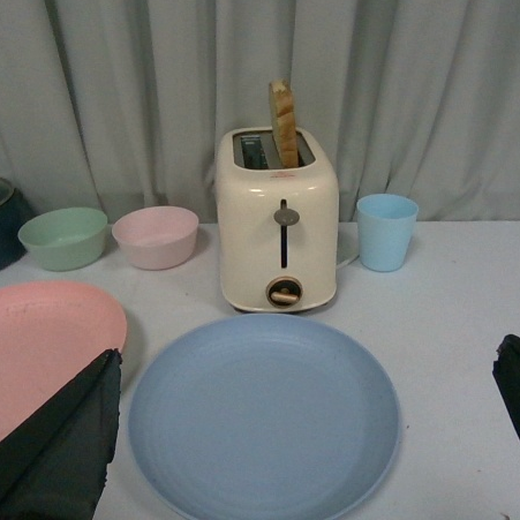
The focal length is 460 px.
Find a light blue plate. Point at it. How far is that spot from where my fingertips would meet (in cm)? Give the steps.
Where the fingertips would meet: pixel (287, 352), depth ≈ 10.0 cm
Light blue plate: pixel (263, 417), depth ≈ 39.8 cm
Ahead = object depth - fingertip depth = 39.8 - 10.0 = 29.8 cm
Right of the fingertips ≈ 0.2 cm
Down from the fingertips ≈ 12.4 cm
Distance = sqrt(ahead^2 + right^2 + down^2) = sqrt(29.8^2 + 0.2^2 + 12.4^2) = 32.3 cm
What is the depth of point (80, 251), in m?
0.61
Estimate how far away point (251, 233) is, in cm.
46.8
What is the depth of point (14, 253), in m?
0.64
